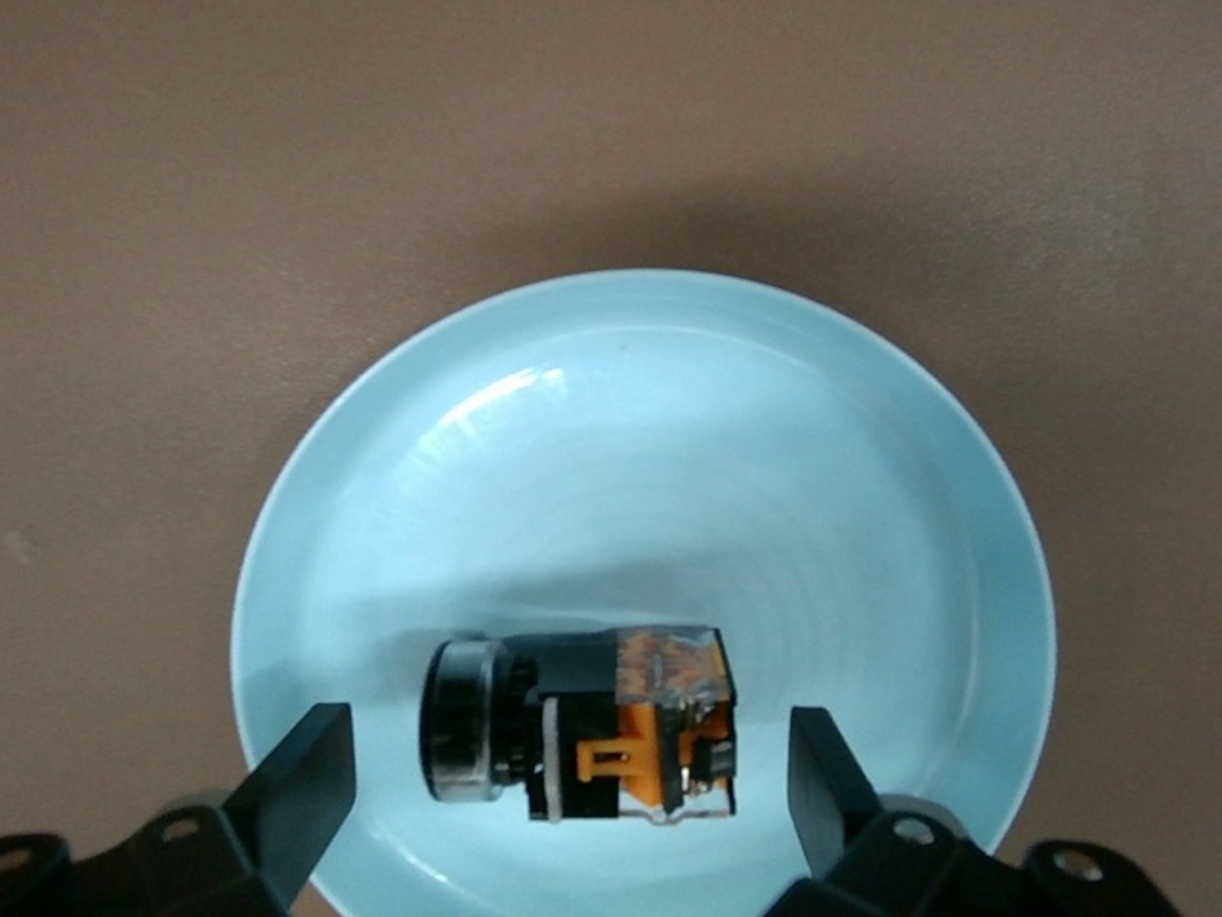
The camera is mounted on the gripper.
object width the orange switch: 40 mm.
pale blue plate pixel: (x=860, y=438)
